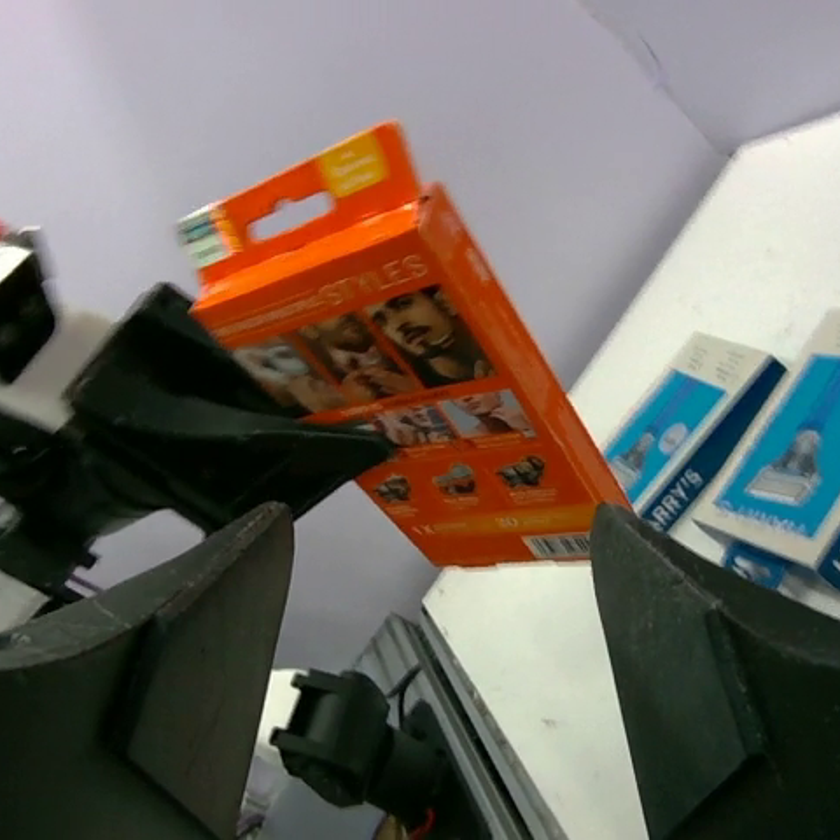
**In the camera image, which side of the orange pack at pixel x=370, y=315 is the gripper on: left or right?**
right

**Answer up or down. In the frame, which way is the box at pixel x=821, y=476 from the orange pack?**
down

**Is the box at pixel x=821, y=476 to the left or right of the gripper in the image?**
right

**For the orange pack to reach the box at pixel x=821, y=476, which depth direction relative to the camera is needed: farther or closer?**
farther

